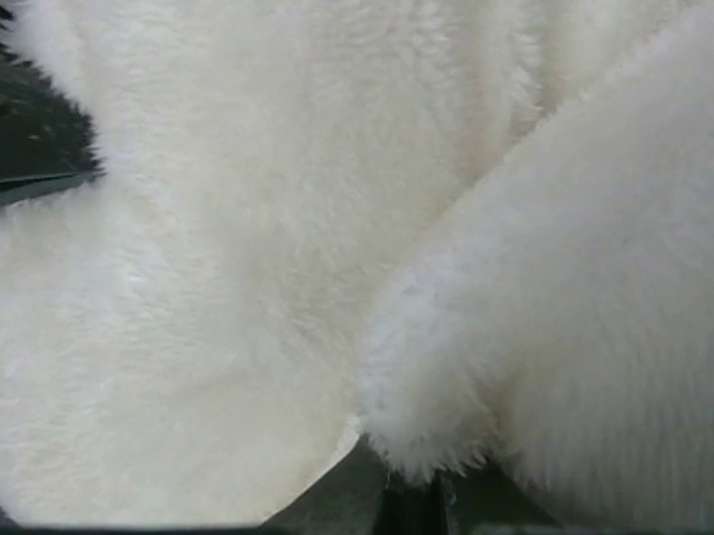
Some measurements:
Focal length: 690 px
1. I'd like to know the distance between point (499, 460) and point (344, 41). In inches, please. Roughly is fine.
3 inches.
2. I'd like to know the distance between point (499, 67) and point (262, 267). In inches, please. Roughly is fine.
3 inches.
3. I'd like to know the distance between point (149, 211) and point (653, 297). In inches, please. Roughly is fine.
5 inches.
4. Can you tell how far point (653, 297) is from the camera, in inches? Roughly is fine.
4 inches.
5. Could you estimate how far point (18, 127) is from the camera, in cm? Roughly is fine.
17 centimetres.
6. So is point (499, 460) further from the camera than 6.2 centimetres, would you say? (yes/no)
Yes.
